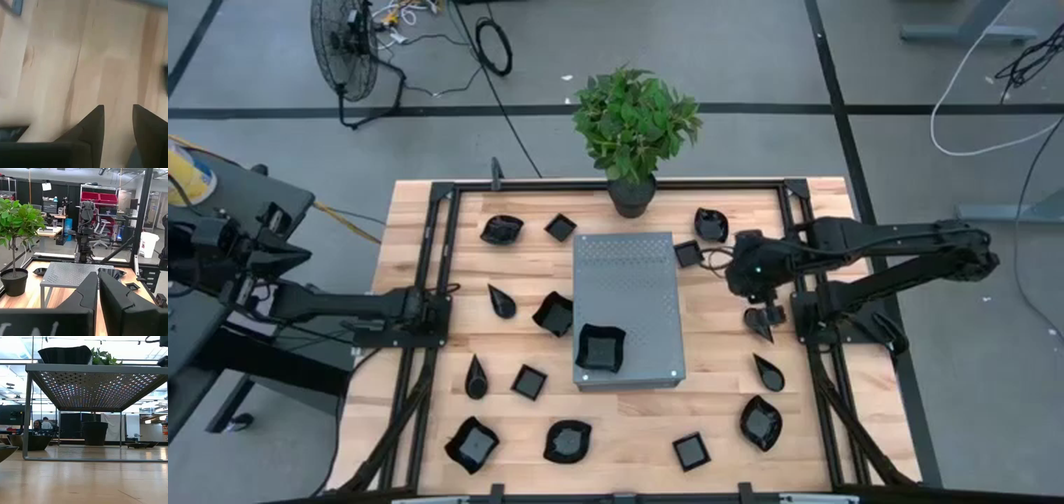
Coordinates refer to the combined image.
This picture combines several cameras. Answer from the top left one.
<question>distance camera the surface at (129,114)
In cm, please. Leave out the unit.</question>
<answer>27.9</answer>
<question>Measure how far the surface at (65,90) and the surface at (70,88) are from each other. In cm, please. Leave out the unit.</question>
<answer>1.0</answer>
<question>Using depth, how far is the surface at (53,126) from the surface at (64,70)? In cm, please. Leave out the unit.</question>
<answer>10.1</answer>
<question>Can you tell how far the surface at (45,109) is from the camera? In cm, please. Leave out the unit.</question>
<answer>27.8</answer>
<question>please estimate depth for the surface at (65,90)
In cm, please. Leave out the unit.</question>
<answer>27.8</answer>
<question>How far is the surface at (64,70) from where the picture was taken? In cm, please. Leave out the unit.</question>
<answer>27.7</answer>
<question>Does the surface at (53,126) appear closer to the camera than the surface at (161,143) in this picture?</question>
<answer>no</answer>
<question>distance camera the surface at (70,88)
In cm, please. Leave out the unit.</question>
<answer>27.8</answer>
